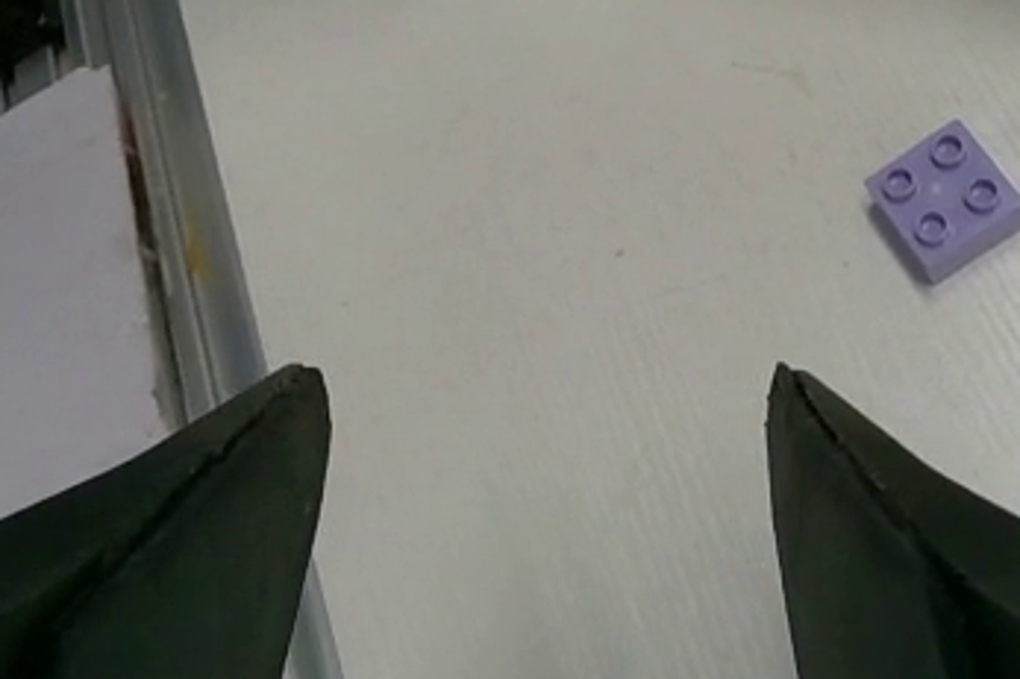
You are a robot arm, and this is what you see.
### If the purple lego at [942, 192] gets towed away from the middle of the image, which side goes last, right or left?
left

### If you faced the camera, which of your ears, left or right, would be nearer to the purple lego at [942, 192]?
left

